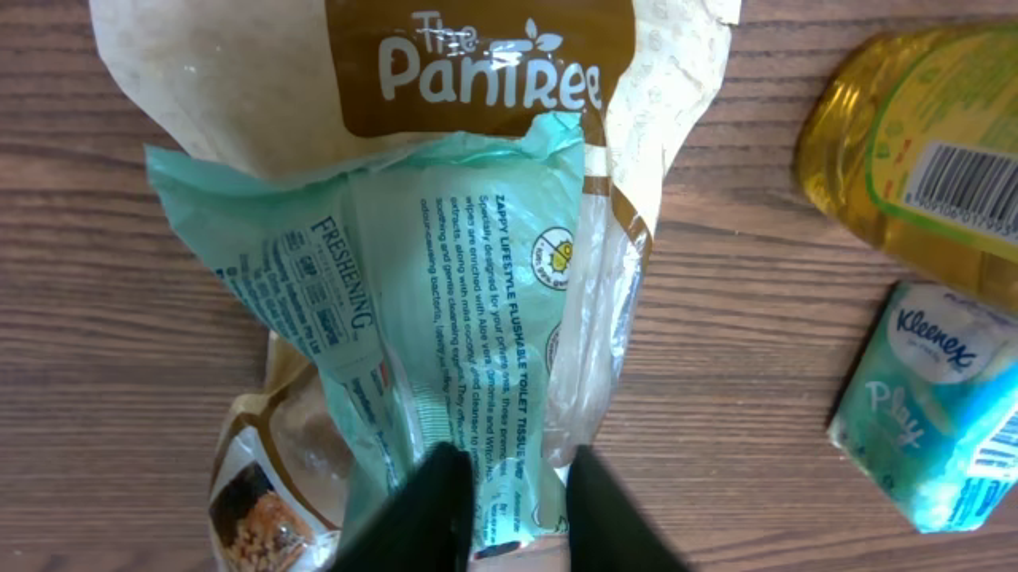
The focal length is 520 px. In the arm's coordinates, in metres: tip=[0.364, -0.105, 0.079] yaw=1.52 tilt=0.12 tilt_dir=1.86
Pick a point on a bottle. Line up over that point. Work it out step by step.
Bottle: at (907, 161)
Where the gripper would land: (478, 283)
Offset right in the picture ~ 0.105 m
Offset up in the picture ~ 0.048 m
Picture right, in the arm's axes = (cos(yaw), sin(yaw)) = (cos(1.52), sin(1.52)) = (0.051, 0.999)
Picture up, in the arm's axes = (-sin(yaw), cos(yaw)) = (-0.999, 0.051)
Move = offset right * picture right + offset up * picture up = 0.105 * (0.051, 0.999) + 0.048 * (-0.999, 0.051) = (-0.043, 0.107) m
New position = tip + move = (0.364, -0.105) + (-0.043, 0.107) = (0.321, 0.002) m
Distance to move = sqrt((-0.043)**2 + 0.107**2) = 0.115 m
Lined up to begin with (within 0.02 m)? 0.115 >= 0.02, so no
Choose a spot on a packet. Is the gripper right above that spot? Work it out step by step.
Packet: at (924, 426)
Where the gripper would land: (478, 283)
Offset right in the picture ~ 0.148 m
Offset up in the picture ~ -0.042 m
Picture right, in the arm's axes = (cos(yaw), sin(yaw)) = (cos(1.52), sin(1.52)) = (0.051, 0.999)
Picture up, in the arm's axes = (-sin(yaw), cos(yaw)) = (-0.999, 0.051)
Move = offset right * picture right + offset up * picture up = 0.148 * (0.051, 0.999) + (-0.042) * (-0.999, 0.051) = (0.050, 0.146) m
New position = tip + move = (0.364, -0.105) + (0.050, 0.146) = (0.414, 0.041) m
Distance to move = sqrt(0.050**2 + 0.146**2) = 0.154 m
Lined up (within 0.02 m)? 0.154 >= 0.02, so no
